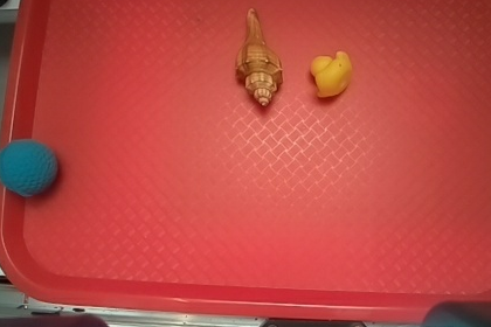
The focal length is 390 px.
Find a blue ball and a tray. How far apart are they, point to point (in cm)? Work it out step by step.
Blue ball: at (28, 166), depth ≈ 29.4 cm
Tray: at (277, 265), depth ≈ 30.9 cm
Difference in the image plane ≈ 21.0 cm
Depth difference = 30.9 − 29.4 = 1.5 cm
Straight-line distance = √(difference in the image plane² + depth difference²) = √(21.0² + 1.5²) = 21.1 cm
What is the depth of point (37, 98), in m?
0.321
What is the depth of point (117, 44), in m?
0.324
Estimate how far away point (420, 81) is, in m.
0.322
